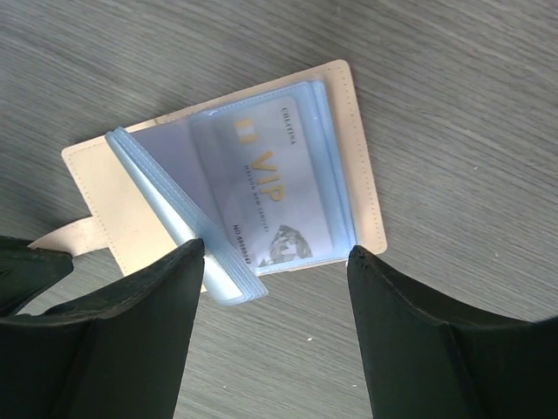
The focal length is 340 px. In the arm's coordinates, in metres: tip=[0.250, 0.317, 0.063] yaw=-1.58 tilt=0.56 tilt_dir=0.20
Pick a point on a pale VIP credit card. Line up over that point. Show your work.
Pale VIP credit card: at (261, 188)
Going straight down, the gripper lands at: (284, 218)
Gap right in the picture ≈ -0.012 m
Gap up in the picture ≈ 0.016 m
Picture right, in the arm's axes = (cos(yaw), sin(yaw)) = (cos(-1.58), sin(-1.58)) = (-0.009, -1.000)
Picture up, in the arm's axes = (-sin(yaw), cos(yaw)) = (1.000, -0.009)
Move = gap right × picture right + gap up × picture up = -0.012 × (-0.009, -1.000) + 0.016 × (1.000, -0.009) = (0.016, 0.012) m
New position = tip + move = (0.250, 0.317) + (0.016, 0.012) = (0.266, 0.329) m
Length of the move = √(0.016² + 0.012²) = 0.02000 m
Lined up already (within 0.02 m)? 0.02000 ≥ 0.02, so no
